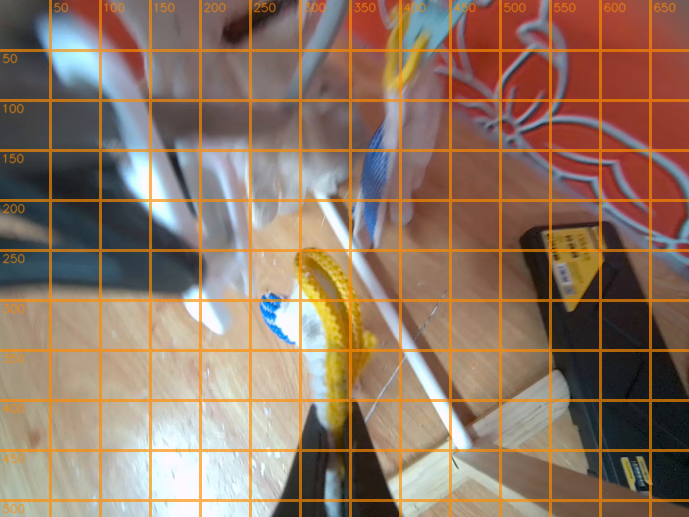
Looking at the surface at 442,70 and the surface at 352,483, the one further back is the surface at 442,70.
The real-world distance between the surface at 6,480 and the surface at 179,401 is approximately 0.172 metres.
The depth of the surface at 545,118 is 0.348 metres.
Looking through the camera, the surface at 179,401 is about 0.291 metres away.
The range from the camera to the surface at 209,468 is 0.272 metres.
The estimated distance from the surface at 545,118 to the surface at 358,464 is 0.417 metres.
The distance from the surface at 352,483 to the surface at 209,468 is 0.281 metres.
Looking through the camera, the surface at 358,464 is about 0.068 metres away.
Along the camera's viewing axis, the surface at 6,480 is 0.271 metres out.
